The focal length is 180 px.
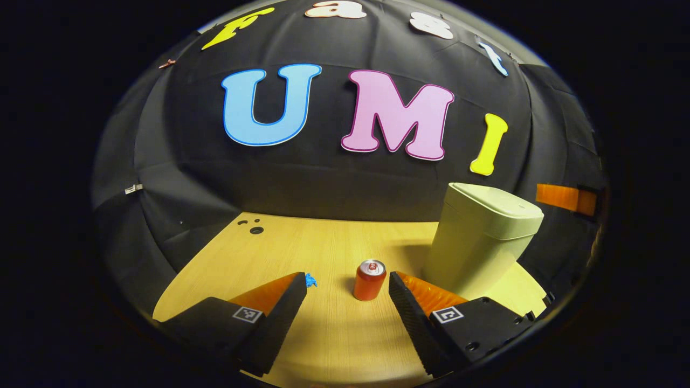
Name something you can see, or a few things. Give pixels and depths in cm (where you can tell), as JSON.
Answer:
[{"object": "small blue crumpled paper", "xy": [310, 279], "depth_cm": 38.3}, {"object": "wooden desk", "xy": [329, 345]}, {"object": "orange pop can", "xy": [369, 280], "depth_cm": 29.8}, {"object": "pale green garbage bin", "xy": [480, 237], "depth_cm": 21.3}]

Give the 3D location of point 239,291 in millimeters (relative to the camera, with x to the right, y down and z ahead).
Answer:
(-257, 256, 296)

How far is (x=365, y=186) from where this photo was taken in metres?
0.598

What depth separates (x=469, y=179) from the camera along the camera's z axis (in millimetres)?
553

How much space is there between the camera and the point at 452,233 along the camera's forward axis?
30.4cm

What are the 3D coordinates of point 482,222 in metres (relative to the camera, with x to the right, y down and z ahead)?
(0.217, 0.045, 0.211)

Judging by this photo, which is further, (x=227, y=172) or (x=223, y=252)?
(x=227, y=172)

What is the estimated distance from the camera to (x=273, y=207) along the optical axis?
0.641m

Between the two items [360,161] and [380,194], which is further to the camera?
[380,194]

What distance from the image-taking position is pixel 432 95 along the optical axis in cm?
42.0

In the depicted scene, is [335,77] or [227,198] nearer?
[335,77]

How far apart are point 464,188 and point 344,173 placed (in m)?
0.380

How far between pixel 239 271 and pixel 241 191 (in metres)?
0.360

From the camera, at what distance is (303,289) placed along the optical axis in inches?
5.41

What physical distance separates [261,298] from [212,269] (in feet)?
1.390

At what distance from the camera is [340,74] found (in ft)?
1.325

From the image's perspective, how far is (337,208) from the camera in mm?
647

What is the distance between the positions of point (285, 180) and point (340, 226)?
0.921 feet
